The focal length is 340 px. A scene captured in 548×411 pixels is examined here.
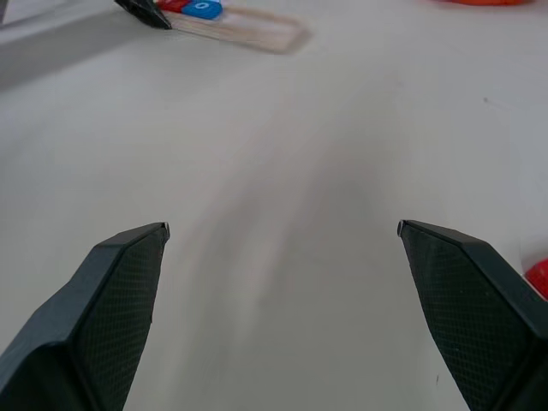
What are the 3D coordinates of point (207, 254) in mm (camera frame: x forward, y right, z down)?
(177, -32, 26)

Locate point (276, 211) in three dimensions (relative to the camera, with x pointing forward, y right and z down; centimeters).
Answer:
(19.0, 0.4, 0.3)

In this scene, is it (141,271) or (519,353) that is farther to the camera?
(141,271)

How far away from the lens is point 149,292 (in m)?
0.086

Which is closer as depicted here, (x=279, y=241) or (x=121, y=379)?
(x=121, y=379)

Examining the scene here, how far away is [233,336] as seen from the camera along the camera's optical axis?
0.480 feet

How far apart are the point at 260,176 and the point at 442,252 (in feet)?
0.463

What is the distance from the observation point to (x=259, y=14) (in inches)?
14.87

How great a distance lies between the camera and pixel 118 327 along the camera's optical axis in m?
0.067

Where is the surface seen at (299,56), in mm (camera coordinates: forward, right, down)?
(320, 28, -142)

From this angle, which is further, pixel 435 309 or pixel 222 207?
pixel 222 207

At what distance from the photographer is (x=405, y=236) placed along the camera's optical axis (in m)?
0.102

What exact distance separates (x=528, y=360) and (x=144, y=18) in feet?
1.378

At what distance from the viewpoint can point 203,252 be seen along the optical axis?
17.8 cm

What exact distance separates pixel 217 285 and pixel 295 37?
0.917ft

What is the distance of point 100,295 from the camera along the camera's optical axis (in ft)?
0.200

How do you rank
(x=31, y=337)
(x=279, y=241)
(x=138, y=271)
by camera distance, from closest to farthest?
(x=31, y=337), (x=138, y=271), (x=279, y=241)

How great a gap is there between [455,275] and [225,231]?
0.130m

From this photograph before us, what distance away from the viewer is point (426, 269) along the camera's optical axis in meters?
0.087

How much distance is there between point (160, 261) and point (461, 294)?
0.077 meters

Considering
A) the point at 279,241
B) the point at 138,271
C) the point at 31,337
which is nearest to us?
the point at 31,337

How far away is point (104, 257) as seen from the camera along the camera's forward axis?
69mm

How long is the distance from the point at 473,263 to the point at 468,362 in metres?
0.021
